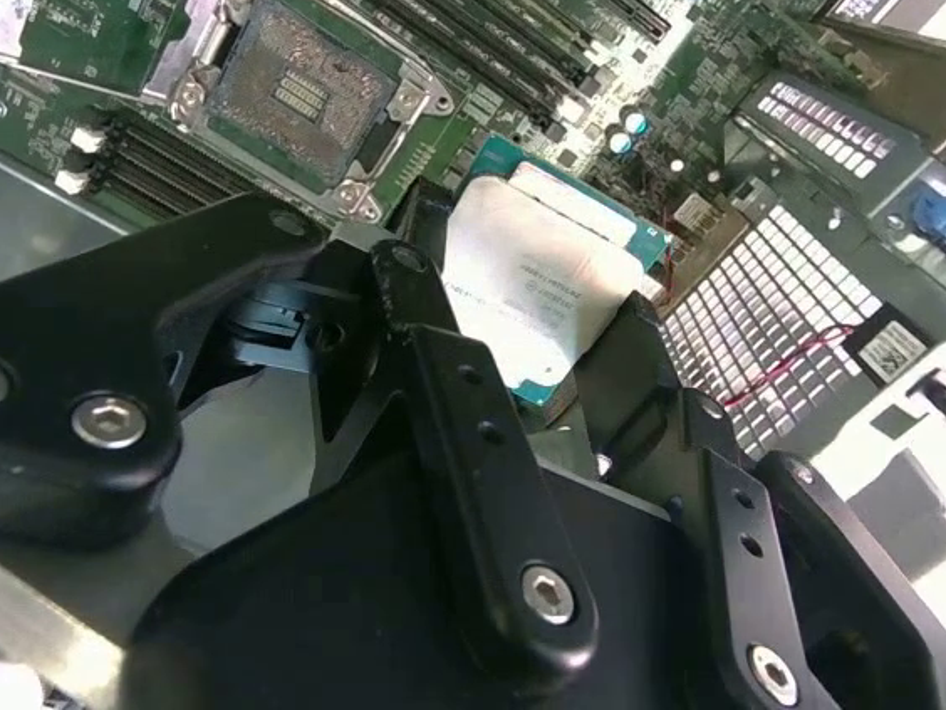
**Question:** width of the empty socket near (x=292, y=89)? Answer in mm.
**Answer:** 58mm

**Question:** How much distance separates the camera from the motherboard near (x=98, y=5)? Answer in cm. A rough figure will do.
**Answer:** 25cm

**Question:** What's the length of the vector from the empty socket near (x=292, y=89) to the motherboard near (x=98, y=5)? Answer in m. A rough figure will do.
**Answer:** 0.08m

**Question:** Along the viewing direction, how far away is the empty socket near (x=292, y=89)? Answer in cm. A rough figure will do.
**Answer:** 26cm

